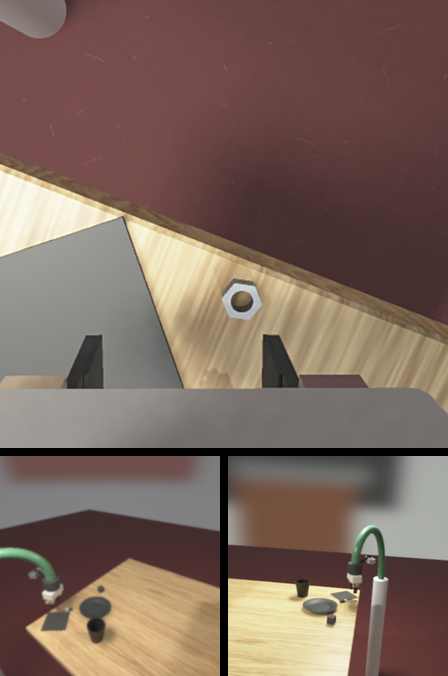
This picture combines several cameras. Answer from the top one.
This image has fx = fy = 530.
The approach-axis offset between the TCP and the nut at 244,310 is 41 millimeters.
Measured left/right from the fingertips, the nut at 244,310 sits 23 millimeters right.
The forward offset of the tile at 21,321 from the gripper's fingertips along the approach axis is 44 millimeters.
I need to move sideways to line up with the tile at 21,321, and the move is 61 millimeters left.
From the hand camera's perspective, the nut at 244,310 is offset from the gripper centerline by 2 millimeters up.
